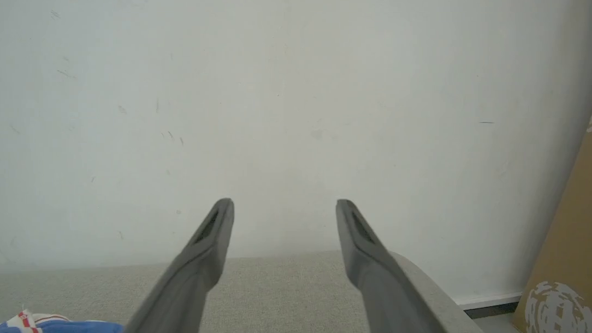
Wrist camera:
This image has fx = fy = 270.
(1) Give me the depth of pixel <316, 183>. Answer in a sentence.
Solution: Relative to the camera, pixel <316, 183> sits at a depth of 579 mm.
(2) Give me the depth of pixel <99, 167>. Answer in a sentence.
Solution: Relative to the camera, pixel <99, 167> sits at a depth of 508 mm.
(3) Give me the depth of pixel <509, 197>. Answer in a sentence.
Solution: Relative to the camera, pixel <509, 197> sits at a depth of 667 mm.
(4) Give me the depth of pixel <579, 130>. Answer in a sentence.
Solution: Relative to the camera, pixel <579, 130> sits at a depth of 649 mm.
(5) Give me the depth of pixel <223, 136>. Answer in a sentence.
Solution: Relative to the camera, pixel <223, 136> sits at a depth of 528 mm.
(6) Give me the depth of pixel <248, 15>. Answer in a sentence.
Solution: Relative to the camera, pixel <248, 15> sits at a depth of 483 mm.
